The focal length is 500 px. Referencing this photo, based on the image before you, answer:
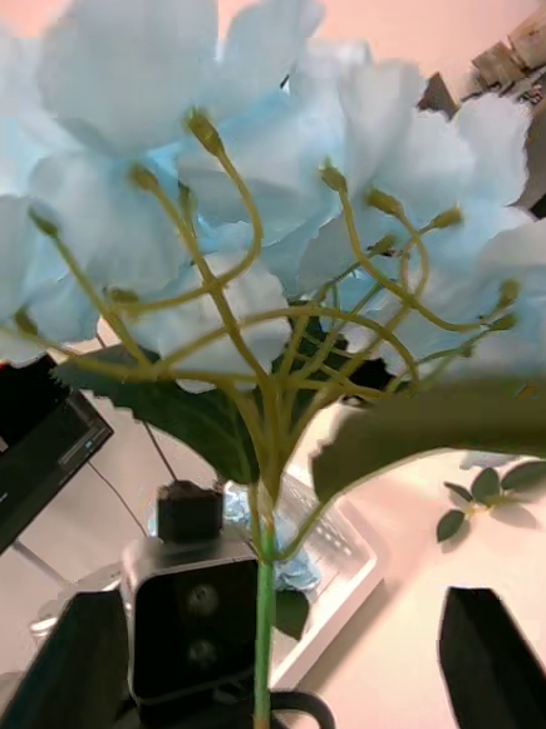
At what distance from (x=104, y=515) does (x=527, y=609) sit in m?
2.01

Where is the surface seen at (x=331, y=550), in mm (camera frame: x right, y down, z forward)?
(78, 245, 651)

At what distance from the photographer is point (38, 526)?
204.7cm

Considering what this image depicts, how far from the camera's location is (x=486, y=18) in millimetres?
2539

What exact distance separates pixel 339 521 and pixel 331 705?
19.1 centimetres

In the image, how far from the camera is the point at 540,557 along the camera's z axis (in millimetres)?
470

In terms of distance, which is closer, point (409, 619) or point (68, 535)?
point (409, 619)

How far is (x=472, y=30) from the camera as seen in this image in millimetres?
2526

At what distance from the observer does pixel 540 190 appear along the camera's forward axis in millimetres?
2866

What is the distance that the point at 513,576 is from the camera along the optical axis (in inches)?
18.59

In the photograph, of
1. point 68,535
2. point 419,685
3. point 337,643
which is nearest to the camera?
point 419,685

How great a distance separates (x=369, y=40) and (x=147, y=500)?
7.913ft

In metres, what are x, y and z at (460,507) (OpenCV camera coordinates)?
(0.219, 0.168, 0.578)

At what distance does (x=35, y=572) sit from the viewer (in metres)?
2.04

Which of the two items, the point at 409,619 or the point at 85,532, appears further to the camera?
the point at 85,532

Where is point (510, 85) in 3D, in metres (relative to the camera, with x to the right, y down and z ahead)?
(1.147, -1.349, 2.350)

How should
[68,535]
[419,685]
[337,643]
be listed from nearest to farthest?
[419,685], [337,643], [68,535]

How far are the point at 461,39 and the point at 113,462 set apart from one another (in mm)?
2717

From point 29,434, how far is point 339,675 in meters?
1.64

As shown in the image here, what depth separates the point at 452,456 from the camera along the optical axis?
661 millimetres

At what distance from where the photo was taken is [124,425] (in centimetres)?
212.8

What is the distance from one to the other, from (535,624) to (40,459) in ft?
5.89
